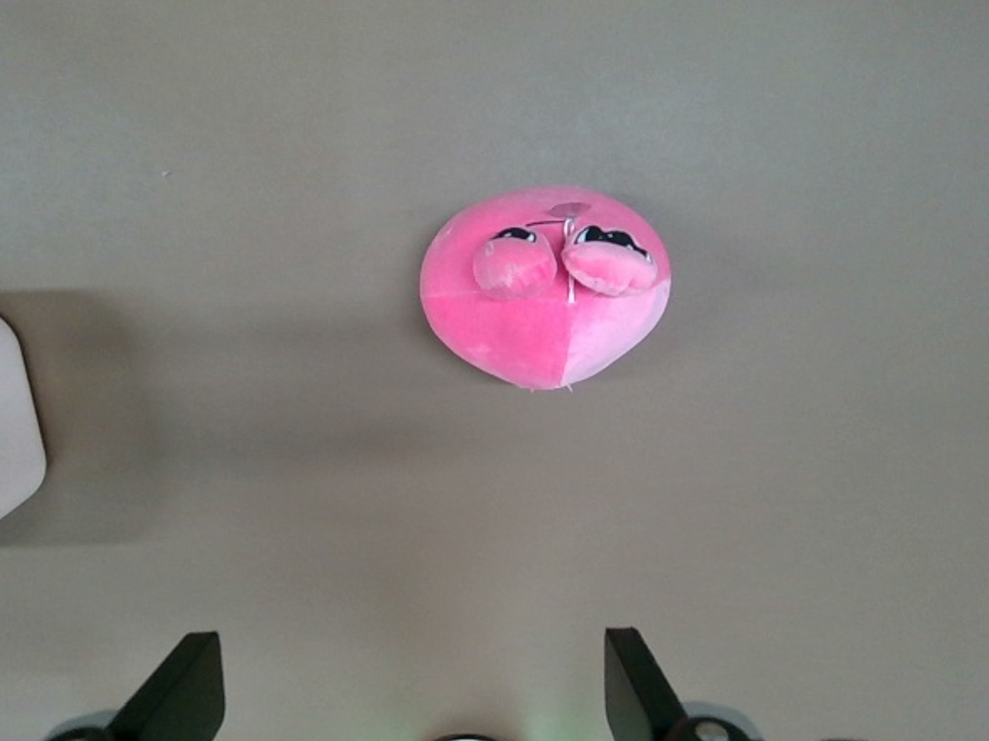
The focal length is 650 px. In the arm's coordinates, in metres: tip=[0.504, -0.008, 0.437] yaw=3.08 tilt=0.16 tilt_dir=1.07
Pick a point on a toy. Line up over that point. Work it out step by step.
Toy: pixel (544, 280)
Where the gripper would land: (469, 363)
Error right in the picture ≈ 0.050 m
Error up in the picture ≈ 0.070 m
Picture right, in the arm's axes = (cos(yaw), sin(yaw)) = (cos(3.08), sin(3.08)) = (-0.998, 0.062)
Picture up, in the arm's axes = (-sin(yaw), cos(yaw)) = (-0.062, -0.998)
Move = error right × picture right + error up × picture up = 0.050 × (-0.998, 0.062) + 0.070 × (-0.062, -0.998) = (-0.054, -0.067) m
Target = tip + move = (0.504, -0.008) + (-0.054, -0.067) = (0.450, -0.075) m
Length of the move = √((-0.054)² + (-0.067)²) = 0.086 m
Already lined up (within 0.02 m)? 0.086 ≥ 0.02, so no
